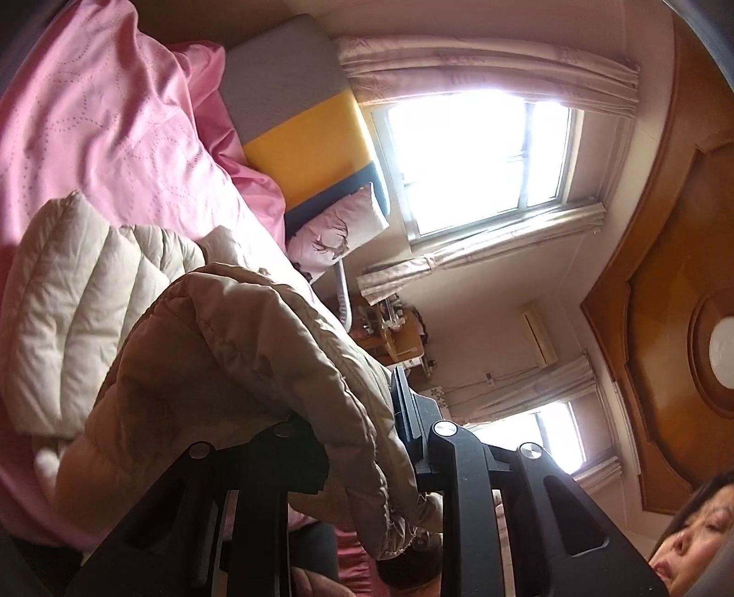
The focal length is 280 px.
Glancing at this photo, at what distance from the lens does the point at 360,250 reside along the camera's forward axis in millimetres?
2004

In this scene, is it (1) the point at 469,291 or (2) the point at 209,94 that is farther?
(1) the point at 469,291

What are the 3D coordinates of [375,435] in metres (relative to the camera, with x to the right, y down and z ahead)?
(0.003, 0.038, 0.077)

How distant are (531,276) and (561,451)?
2.108 meters

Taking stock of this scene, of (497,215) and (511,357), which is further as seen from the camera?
(511,357)

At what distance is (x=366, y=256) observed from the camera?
2.070 m

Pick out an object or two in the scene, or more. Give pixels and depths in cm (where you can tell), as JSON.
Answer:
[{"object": "pink bedspread", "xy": [115, 137]}, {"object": "grey-and-yellow headboard cushion", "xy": [297, 114], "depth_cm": 86.8}, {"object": "bright window", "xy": [482, 157]}, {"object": "deer-print pillow", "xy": [339, 230], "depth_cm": 125.4}, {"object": "beige quilted jacket", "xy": [230, 348], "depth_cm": 8.8}]

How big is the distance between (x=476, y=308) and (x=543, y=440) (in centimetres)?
182.7

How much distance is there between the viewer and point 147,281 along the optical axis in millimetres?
181

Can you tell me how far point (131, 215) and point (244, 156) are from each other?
82.7 cm

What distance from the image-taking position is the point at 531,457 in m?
0.064

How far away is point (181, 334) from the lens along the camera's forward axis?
0.093m

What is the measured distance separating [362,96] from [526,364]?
10.607ft

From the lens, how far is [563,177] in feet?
5.490

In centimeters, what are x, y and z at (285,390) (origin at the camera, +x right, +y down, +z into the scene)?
(-2.5, 2.6, 8.3)

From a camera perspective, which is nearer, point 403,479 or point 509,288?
point 403,479

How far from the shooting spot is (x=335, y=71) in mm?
801

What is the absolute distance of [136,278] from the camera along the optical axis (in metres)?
0.168
